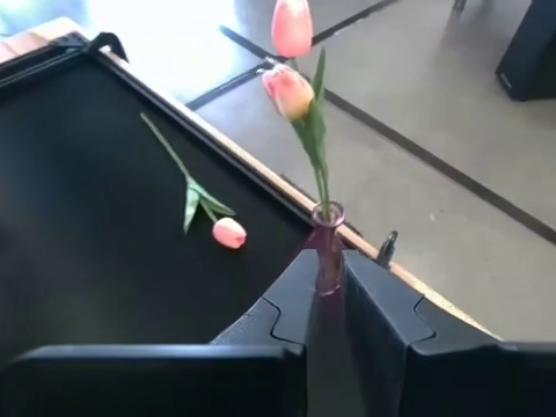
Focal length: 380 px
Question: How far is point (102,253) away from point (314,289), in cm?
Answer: Approx. 49.5 cm

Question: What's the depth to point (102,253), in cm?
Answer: Approx. 51.2 cm

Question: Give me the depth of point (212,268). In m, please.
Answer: Approx. 0.495 m

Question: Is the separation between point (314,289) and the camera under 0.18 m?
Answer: Yep

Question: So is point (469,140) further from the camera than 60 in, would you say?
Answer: Yep

